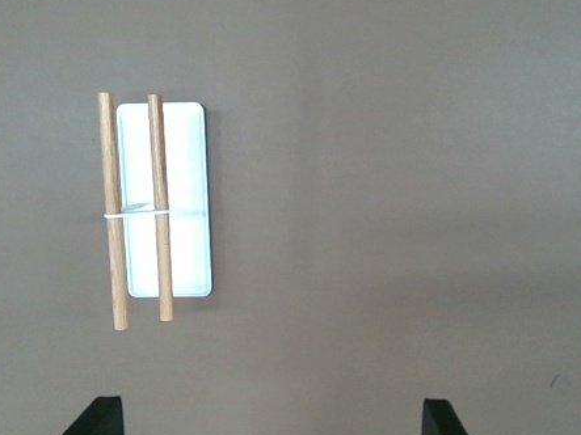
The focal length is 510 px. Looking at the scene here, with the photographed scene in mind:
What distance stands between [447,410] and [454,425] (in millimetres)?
12

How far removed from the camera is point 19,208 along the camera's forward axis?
25.59 inches

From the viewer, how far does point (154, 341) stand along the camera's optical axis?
66.0cm

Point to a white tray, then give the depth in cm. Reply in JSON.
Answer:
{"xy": [180, 199], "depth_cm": 62.9}

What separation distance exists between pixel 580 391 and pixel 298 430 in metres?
0.376

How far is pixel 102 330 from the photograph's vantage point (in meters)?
0.661

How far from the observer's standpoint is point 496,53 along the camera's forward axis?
61.1cm

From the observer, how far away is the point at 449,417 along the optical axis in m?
0.131

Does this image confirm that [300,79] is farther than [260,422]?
No

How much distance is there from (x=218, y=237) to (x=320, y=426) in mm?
284

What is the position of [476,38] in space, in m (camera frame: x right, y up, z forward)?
(0.224, 0.215, 0.610)

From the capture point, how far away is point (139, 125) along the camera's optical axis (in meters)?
0.629

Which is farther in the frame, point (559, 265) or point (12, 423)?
point (12, 423)

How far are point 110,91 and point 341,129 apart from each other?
0.938 feet

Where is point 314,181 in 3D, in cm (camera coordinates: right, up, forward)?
(2.9, 4.4, 63.3)

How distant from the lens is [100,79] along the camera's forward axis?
0.631 meters

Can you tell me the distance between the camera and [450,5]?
608 millimetres
